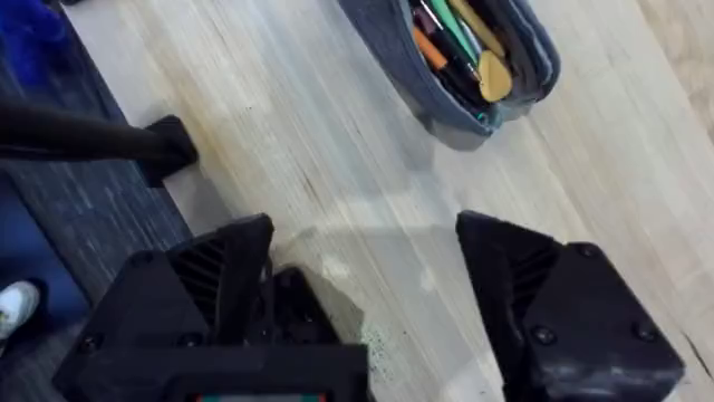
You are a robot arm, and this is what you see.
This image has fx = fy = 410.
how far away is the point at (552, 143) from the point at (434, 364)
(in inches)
8.9 in
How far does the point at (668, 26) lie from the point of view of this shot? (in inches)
14.4 in
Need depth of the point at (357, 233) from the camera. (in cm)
36.8 cm
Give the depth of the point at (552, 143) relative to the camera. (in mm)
367 mm
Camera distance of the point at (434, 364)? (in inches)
14.6 in
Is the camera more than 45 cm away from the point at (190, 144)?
no
